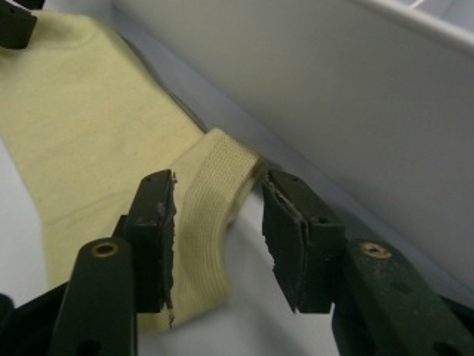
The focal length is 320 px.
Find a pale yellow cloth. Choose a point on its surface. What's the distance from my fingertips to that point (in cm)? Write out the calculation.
Where the fingertips would meet: pixel (217, 202), depth ≈ 11.2 cm
Pale yellow cloth: pixel (95, 129), depth ≈ 14.3 cm
Forward = object depth − fingertip depth = 14.3 − 11.2 = 3.1 cm
Right of the fingertips ≈ -5.2 cm
Down from the fingertips ≈ -3.0 cm
Total distance = √(forward² + right² + down²) = √(3.1² + (-5.2)² + (-3.0)²) = 6.8 cm
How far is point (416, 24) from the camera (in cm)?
6.3
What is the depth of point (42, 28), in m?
0.175
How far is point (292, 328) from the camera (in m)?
0.109
